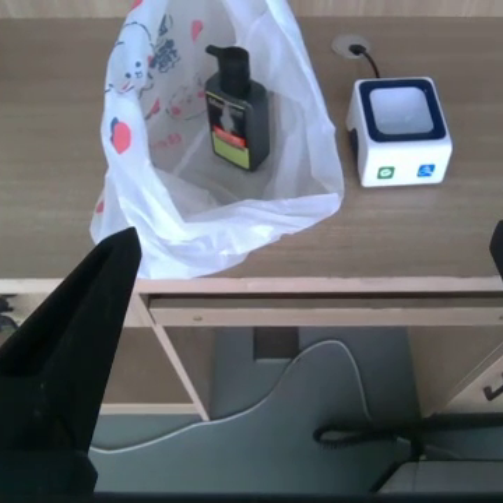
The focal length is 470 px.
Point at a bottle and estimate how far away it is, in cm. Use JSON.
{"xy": [235, 92], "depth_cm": 46.9}
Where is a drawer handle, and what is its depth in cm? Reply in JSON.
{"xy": [492, 393], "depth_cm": 81.3}
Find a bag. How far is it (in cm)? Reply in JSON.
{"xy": [207, 210], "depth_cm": 41.2}
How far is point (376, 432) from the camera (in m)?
1.069
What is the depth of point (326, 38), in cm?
70.1
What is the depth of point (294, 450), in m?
1.053
